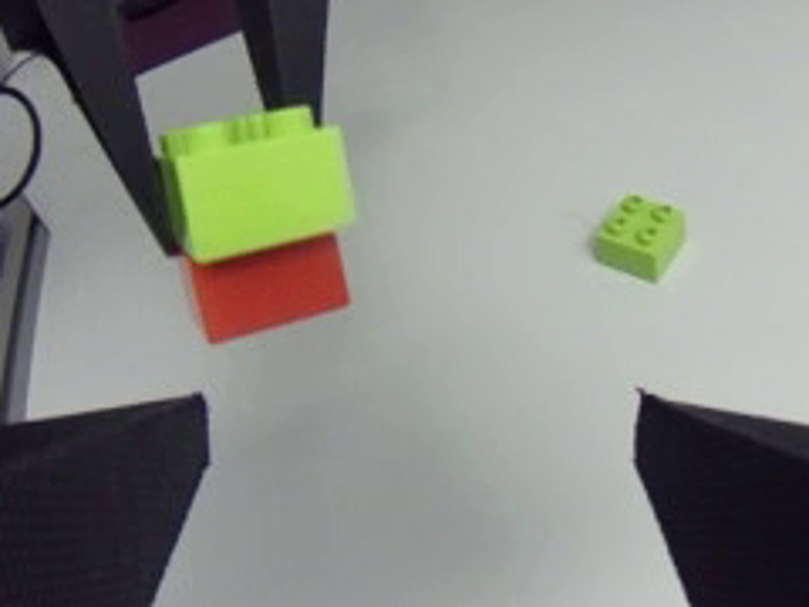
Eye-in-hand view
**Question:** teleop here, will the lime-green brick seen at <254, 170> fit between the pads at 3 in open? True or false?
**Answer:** true

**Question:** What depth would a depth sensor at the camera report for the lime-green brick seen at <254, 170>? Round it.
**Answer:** ~5 in

